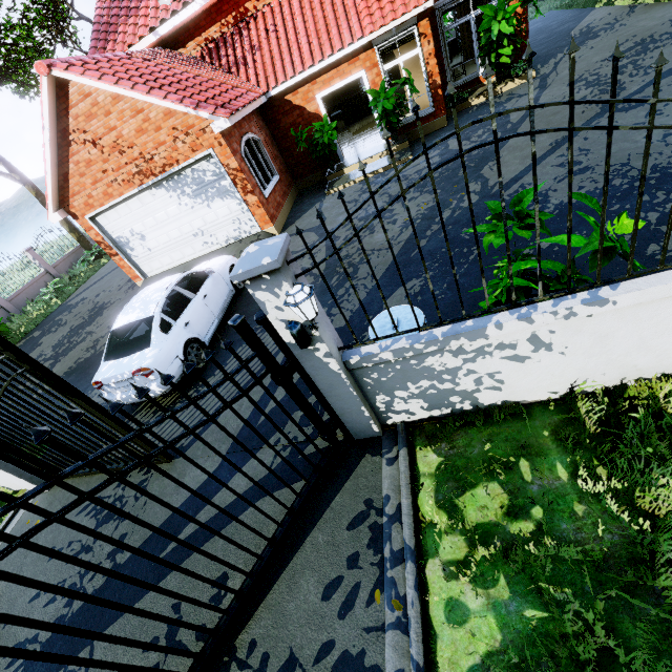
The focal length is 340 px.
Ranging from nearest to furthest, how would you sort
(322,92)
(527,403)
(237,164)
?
(527,403) → (237,164) → (322,92)

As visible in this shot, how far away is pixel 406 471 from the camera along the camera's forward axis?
356 centimetres

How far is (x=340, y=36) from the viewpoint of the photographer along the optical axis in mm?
10328

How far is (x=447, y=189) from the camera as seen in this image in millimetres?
8039

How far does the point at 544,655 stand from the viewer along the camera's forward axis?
232 centimetres

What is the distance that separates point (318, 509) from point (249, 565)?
91 centimetres

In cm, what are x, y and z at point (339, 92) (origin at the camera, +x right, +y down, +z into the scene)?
(23, -1495, 2067)

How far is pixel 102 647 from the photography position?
11.8 feet

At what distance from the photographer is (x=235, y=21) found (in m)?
11.8

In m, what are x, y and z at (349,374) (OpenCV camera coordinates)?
(0.14, 0.40, 3.47)

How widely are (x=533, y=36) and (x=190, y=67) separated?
1609 cm

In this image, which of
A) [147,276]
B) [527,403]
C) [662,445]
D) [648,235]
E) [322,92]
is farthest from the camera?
[147,276]

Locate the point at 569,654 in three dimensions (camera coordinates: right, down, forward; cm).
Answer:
(158, 216, 228)

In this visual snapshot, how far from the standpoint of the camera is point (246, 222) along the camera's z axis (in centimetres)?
1057

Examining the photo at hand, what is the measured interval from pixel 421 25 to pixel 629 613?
13497 millimetres

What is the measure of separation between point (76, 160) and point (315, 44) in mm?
7985

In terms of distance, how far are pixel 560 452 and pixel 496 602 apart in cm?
142

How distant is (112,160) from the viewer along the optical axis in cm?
952

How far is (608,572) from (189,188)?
38.1ft

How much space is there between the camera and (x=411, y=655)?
2.54 meters

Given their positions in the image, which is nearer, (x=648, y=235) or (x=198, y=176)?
(x=648, y=235)

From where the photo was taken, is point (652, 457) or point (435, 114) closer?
point (652, 457)

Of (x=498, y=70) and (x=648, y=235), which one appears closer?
(x=648, y=235)
